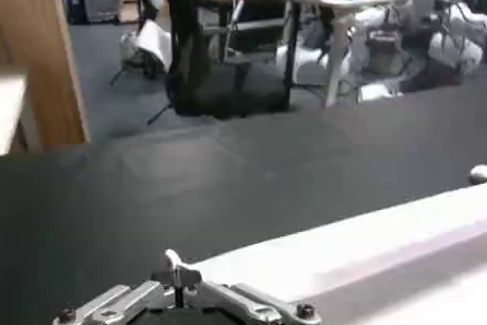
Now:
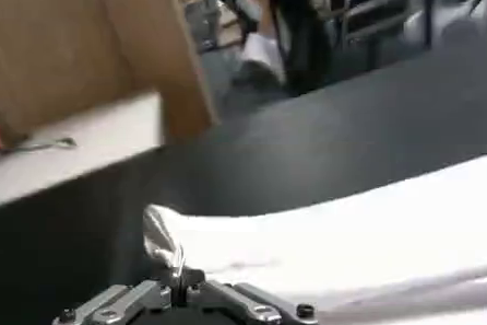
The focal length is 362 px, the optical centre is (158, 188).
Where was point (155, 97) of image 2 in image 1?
[21, 80]
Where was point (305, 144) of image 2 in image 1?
[132, 193]
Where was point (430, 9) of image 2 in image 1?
[293, 47]
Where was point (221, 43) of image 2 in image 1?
[121, 18]
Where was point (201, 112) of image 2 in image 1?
[69, 106]
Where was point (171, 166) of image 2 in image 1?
[2, 186]
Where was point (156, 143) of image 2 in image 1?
[0, 146]
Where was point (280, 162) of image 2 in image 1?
[104, 209]
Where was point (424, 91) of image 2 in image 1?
[240, 160]
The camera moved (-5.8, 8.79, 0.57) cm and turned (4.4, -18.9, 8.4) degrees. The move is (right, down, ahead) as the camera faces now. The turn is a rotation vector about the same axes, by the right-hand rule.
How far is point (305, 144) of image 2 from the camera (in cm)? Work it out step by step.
In image 1: (132, 193)
Lens distortion: small
With the camera's turn undone = (132, 193) rotated by (-4.4, 18.9, -8.4) degrees = (257, 217)
Shift in y = 217 - 144 = 73 px
Pixels from centre = 217 - 188 = 29 px
Depth = (focal length * move down - pixels from centre * move ahead) / shift = (362 * 8.79 - 29 * 0.57) / 73 = (3181.98 - 16.53) / 73 = 3165.45 / 73 = 43.4 cm
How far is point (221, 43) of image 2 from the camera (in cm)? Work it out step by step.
In image 1: (121, 18)
Lens distortion: small
With the camera's turn undone = (121, 18) rotated by (-4.4, 18.9, -8.4) degrees = (219, 48)
Shift in y = 48 - 43 = 5 px, too small to triangulate
Depth ≈ 572.6 cm
